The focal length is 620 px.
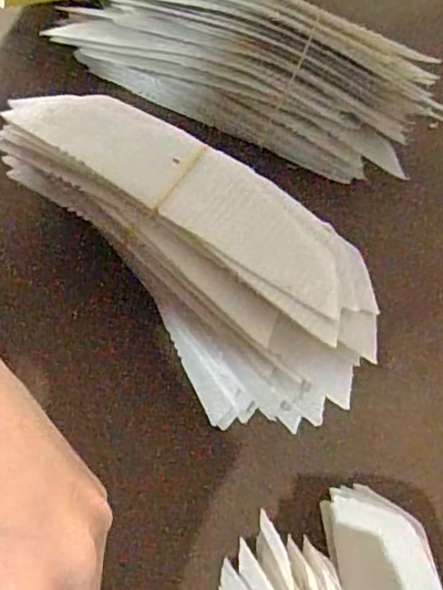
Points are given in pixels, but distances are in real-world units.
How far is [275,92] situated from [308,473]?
0.223 metres

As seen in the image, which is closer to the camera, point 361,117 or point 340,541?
point 340,541

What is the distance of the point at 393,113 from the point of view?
0.389 meters

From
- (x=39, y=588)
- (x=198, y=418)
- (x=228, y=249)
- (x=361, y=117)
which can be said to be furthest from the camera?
(x=361, y=117)

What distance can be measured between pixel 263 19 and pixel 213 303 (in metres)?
0.189

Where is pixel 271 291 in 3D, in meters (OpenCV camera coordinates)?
(0.023, -0.001, 0.288)

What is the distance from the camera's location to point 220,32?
38.3cm

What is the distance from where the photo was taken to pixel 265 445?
0.326 m

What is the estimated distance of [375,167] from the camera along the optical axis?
389 millimetres

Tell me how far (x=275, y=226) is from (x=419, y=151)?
13.9cm

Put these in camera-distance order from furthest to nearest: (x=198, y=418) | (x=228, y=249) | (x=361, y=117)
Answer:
(x=361, y=117)
(x=198, y=418)
(x=228, y=249)

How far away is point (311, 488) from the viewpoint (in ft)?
1.044

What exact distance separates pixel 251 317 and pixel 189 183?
2.84 inches

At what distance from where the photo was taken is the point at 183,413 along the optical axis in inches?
13.15

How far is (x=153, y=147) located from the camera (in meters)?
0.313

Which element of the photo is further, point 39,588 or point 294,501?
point 294,501

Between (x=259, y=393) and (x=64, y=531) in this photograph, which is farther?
(x=259, y=393)

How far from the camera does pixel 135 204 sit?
0.295 m

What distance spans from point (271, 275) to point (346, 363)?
54mm

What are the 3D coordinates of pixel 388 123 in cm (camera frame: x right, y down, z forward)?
(10.0, -10.4, 39.0)

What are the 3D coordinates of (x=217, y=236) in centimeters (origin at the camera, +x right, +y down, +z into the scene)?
(-0.2, -2.7, 29.3)

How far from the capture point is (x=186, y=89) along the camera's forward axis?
40.3cm

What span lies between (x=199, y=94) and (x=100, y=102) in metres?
0.093
